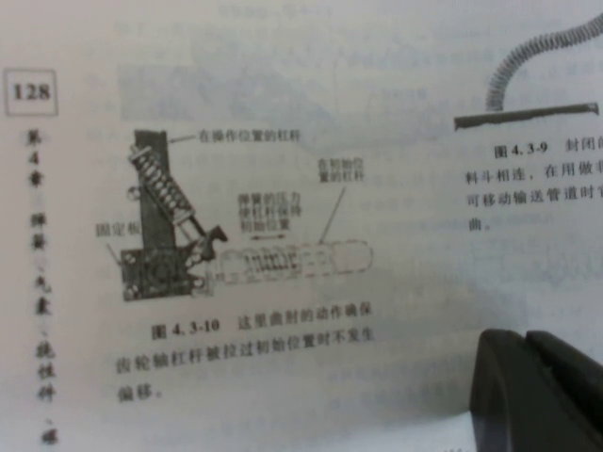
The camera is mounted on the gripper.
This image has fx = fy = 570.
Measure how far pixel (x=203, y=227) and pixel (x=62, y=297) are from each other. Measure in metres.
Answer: 0.030 m
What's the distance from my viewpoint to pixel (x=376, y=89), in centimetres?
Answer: 12.5 cm
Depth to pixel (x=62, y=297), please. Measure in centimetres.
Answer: 11.1 cm
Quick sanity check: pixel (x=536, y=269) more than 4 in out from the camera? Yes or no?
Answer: yes
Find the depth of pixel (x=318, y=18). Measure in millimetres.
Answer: 125 mm
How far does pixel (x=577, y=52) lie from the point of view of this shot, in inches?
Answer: 5.3 in
